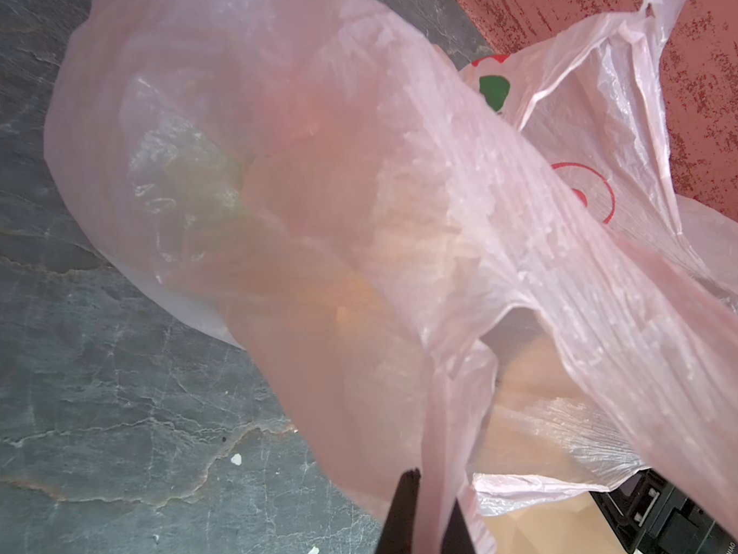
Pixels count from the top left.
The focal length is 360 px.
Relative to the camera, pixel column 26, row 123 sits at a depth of 0.225 meters.
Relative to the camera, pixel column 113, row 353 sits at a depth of 0.222 meters.
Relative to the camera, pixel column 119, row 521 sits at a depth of 0.208 meters.
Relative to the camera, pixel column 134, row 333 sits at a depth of 0.229 meters.
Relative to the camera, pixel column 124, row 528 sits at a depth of 0.209 meters.
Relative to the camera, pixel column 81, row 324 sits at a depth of 0.218 meters.
